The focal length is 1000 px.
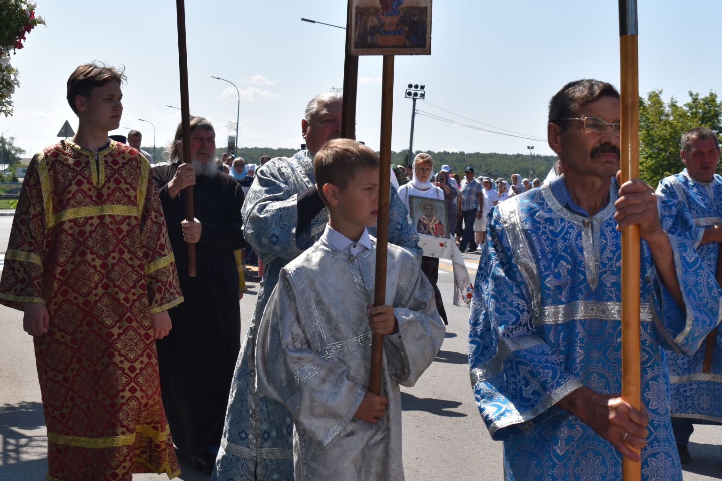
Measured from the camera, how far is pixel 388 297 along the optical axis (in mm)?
3359

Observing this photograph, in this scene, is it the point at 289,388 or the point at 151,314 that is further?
the point at 151,314

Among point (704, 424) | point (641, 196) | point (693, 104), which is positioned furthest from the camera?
point (693, 104)

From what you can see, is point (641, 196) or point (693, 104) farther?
point (693, 104)

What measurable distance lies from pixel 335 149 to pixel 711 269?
11.4 ft

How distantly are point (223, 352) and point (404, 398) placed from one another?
2237 mm

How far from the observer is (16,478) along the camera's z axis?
546cm

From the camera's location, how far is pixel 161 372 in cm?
602

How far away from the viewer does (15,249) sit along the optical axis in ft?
14.7

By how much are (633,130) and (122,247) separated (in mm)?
2811

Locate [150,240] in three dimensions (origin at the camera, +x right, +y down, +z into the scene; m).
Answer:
(-1.01, 0.00, 4.79)

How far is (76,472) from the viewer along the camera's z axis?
452 cm

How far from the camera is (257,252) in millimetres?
4176

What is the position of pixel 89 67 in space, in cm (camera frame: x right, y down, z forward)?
(-127, -81, 465)

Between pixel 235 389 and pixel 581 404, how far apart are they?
1618 millimetres

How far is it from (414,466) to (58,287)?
8.00 ft

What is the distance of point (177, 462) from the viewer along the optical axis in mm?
4855

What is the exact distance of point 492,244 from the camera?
3.08 m

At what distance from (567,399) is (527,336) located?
23 cm

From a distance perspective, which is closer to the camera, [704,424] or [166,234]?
[166,234]

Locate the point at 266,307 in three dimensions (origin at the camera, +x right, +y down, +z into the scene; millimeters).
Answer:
(-324, 231, 3436)

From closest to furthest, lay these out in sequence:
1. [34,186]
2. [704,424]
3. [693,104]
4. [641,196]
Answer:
[641,196] < [34,186] < [704,424] < [693,104]

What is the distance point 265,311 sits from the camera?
11.1ft
